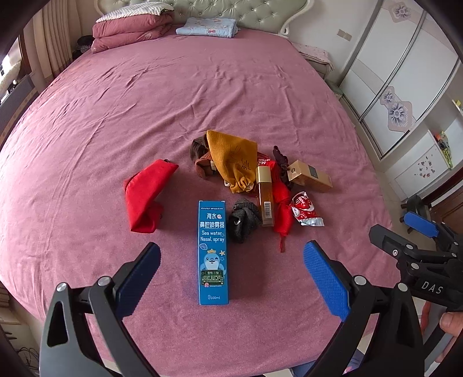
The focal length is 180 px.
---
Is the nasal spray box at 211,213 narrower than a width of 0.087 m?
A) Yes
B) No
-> A
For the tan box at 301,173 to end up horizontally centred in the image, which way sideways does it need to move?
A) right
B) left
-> B
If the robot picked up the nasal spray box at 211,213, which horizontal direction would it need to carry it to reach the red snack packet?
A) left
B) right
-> B
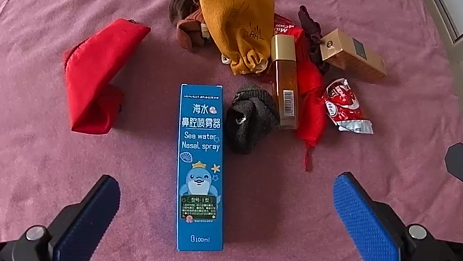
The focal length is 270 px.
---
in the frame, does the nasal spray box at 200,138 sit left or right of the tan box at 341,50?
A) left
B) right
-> A
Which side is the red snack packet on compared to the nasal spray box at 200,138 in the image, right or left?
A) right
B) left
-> A
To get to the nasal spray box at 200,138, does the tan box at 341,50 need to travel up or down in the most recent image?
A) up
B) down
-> B
